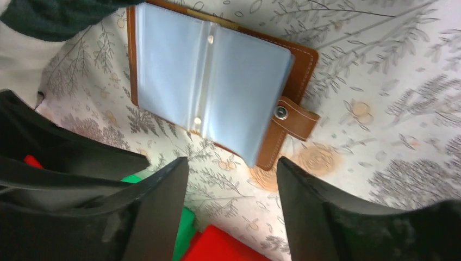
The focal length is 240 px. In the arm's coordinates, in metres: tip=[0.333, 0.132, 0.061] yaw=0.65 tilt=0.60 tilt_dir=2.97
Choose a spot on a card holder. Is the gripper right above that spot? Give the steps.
Card holder: pixel (228, 65)
Where the gripper would land: (255, 134)
Gap right in the image ≈ -0.024 m
Gap up in the image ≈ 0.051 m
Image right, in the arm's axes = (cos(yaw), sin(yaw)) = (cos(0.65), sin(0.65)) = (0.796, 0.605)
Image up, in the arm's axes = (-sin(yaw), cos(yaw)) = (-0.605, 0.796)
Move = gap right × image right + gap up × image up = -0.024 × (0.796, 0.605) + 0.051 × (-0.605, 0.796) = (-0.050, 0.026) m
New position = tip + move = (0.333, 0.132) + (-0.050, 0.026) = (0.283, 0.158) m
Distance to move = √((-0.050)² + 0.026²) = 0.056 m
Lined up (within 0.02 m)? 0.056 ≥ 0.02, so no
